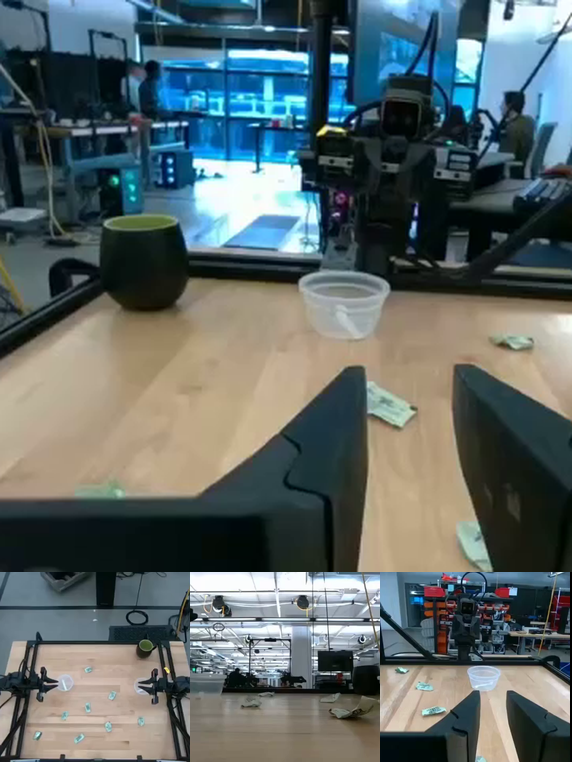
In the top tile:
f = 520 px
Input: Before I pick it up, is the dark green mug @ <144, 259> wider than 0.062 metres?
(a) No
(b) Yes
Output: (b) Yes
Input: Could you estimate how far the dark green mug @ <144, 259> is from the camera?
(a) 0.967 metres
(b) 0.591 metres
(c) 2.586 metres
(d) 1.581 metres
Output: (b) 0.591 metres
